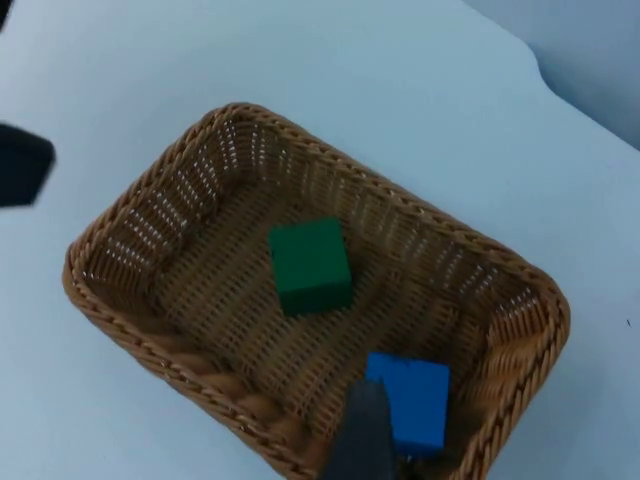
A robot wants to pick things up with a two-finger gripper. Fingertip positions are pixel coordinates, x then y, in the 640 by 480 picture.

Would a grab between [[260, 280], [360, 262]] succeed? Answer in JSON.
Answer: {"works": true}

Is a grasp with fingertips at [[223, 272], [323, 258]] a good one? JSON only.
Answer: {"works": false, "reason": "finger_hits_object"}

